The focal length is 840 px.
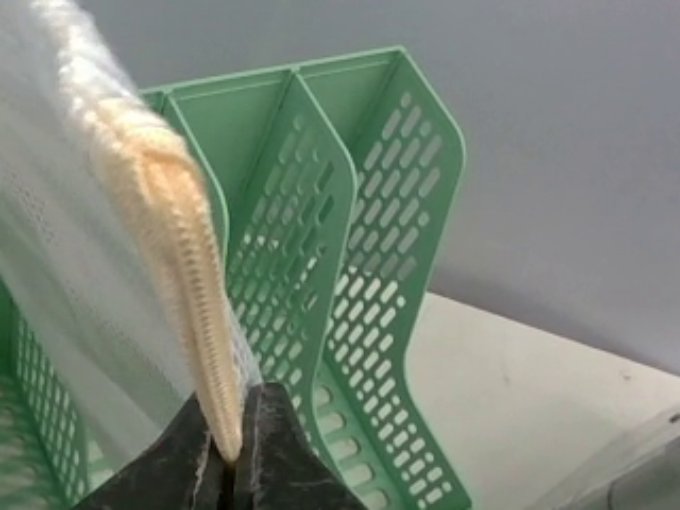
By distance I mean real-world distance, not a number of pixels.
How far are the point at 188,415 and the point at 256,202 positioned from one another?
1.458 feet

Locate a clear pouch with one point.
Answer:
(15, 149)

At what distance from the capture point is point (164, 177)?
0.093 m

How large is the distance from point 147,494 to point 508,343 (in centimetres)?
72.4

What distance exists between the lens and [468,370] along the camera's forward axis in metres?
0.755

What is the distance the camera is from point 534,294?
785 millimetres

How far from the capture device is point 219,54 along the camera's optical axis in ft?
2.037

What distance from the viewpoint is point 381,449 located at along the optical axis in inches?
25.88

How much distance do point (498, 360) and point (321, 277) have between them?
317 millimetres

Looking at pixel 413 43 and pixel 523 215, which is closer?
pixel 413 43

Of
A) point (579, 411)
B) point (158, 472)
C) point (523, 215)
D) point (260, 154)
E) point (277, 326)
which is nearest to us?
point (158, 472)

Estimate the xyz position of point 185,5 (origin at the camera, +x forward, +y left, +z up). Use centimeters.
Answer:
(58.7, 10.8, 17.4)

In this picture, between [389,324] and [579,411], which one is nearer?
[389,324]

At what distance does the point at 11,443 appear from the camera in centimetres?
57.0

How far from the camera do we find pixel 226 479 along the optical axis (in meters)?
0.096

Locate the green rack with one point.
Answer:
(355,234)

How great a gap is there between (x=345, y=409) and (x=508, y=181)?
22.5 cm

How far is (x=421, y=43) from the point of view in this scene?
1.940 ft

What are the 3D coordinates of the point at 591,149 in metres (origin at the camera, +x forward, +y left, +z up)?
(0.644, -0.187, 0.078)
